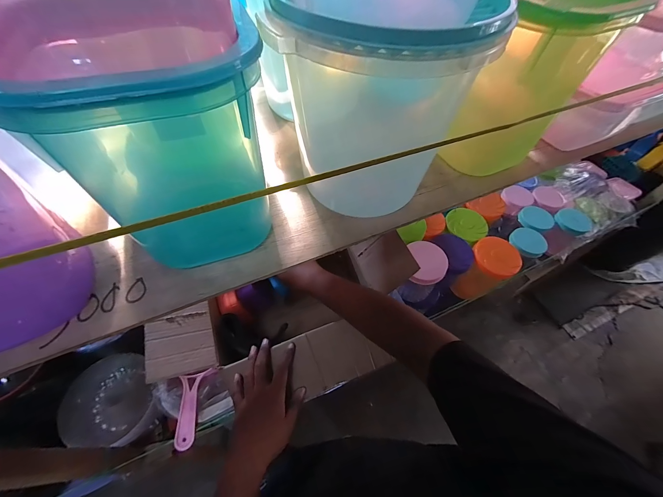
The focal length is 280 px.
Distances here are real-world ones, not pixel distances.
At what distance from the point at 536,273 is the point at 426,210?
1.223 metres

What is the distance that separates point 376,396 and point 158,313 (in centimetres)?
114.7

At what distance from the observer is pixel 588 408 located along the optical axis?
4.032ft

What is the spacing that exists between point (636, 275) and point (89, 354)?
2.531 m

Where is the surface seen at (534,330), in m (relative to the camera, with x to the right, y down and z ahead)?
(1.062, 0.428, 1.466)

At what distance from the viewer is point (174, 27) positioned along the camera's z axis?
0.178 meters

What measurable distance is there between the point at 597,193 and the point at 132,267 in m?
1.321

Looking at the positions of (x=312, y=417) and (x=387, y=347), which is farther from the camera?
(x=312, y=417)

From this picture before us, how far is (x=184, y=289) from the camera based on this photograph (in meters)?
0.237

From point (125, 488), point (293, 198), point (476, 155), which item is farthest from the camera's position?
point (125, 488)

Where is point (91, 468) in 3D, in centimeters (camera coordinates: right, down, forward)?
(-42.2, 38.8, 49.3)

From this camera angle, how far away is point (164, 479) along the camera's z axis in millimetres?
1068

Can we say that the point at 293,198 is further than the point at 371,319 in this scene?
No

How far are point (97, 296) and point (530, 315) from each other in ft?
5.860

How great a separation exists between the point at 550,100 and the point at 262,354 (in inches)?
20.14

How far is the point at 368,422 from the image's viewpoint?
1.163 metres

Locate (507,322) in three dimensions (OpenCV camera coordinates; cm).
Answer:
(93.5, 39.4, 148.9)

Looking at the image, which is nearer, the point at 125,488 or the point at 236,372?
the point at 236,372

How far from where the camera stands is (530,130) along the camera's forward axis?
304 mm

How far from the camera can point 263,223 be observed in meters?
0.271

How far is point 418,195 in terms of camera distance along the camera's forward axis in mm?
310

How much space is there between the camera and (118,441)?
584 millimetres

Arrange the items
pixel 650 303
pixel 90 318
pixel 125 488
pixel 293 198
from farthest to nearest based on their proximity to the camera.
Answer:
pixel 650 303 → pixel 125 488 → pixel 293 198 → pixel 90 318
